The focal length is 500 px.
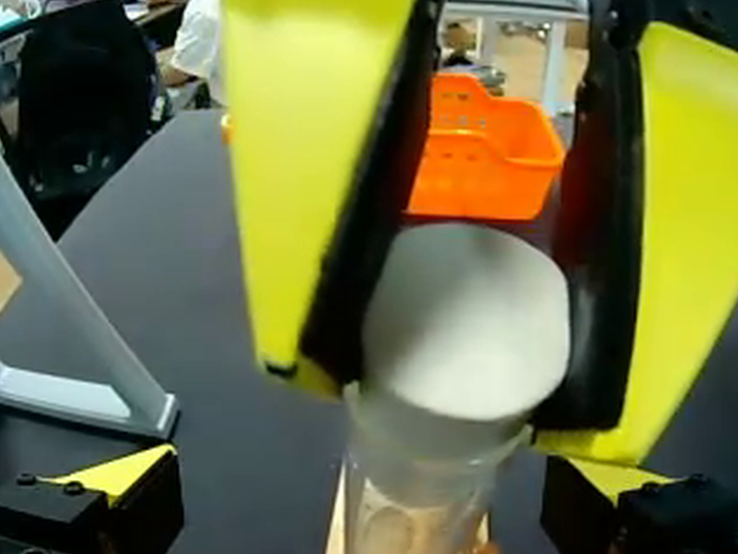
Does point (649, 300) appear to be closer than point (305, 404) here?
Yes

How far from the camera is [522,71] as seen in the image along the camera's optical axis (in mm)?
3201

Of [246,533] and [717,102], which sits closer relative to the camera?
[717,102]

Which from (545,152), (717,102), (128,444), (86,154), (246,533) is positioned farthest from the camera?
(86,154)

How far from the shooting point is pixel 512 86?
293.3 centimetres

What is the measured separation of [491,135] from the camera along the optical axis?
1.686 feet

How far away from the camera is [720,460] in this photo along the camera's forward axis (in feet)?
0.788

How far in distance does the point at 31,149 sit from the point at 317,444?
41.41 inches

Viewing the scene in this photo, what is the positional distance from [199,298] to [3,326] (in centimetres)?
18.3

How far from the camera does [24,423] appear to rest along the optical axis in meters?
0.270

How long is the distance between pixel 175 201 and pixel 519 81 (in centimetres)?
305.5

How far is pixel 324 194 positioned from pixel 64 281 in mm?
197

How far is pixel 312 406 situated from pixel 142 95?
0.933 m

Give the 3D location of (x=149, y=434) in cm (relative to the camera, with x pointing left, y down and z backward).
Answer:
(12.9, 9.4, -26.5)

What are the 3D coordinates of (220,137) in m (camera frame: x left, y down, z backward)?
(0.184, -0.173, -0.587)

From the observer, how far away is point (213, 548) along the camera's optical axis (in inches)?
8.69

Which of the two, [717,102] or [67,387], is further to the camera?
[67,387]

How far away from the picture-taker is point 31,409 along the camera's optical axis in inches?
10.81

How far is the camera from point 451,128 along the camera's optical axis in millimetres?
516

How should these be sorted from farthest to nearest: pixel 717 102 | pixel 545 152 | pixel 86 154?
pixel 86 154
pixel 545 152
pixel 717 102

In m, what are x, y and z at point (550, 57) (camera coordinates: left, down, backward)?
(-0.677, -0.811, -1.647)

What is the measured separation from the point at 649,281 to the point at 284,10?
6.8 cm

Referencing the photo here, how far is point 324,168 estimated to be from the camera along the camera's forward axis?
0.216 ft
